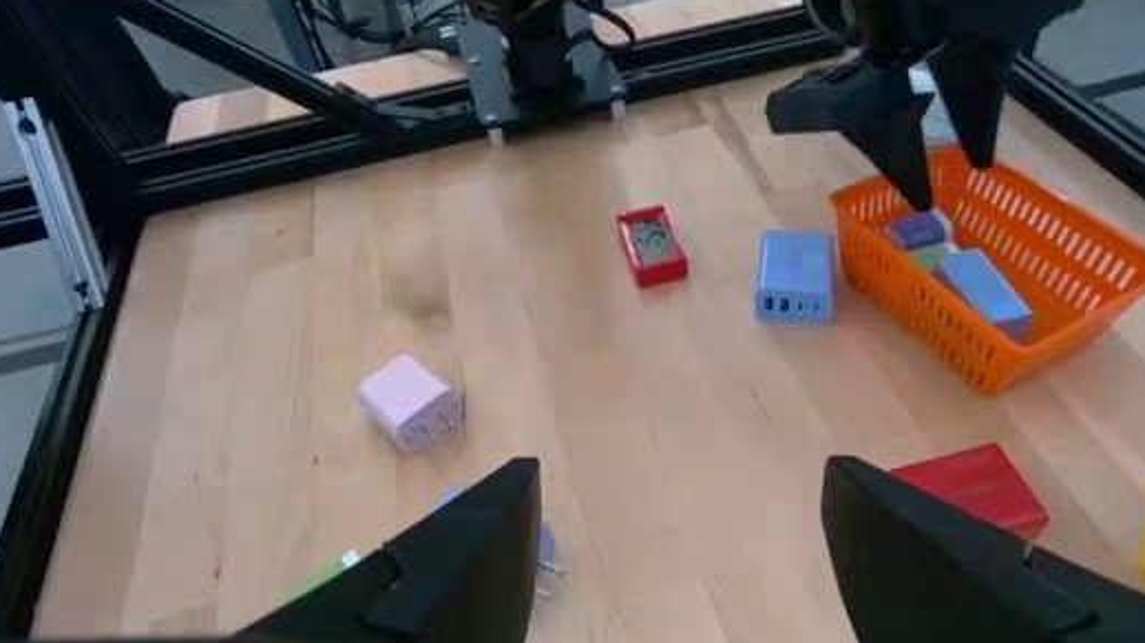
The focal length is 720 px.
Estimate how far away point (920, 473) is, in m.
0.341
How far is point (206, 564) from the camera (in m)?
0.374
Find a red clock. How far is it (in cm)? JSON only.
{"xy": [657, 259], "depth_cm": 47.9}
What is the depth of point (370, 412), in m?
0.409
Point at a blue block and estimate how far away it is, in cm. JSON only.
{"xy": [790, 290], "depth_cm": 43.0}
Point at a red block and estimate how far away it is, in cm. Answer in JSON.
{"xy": [971, 478], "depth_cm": 33.7}
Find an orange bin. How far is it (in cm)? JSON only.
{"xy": [1075, 264], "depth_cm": 41.7}
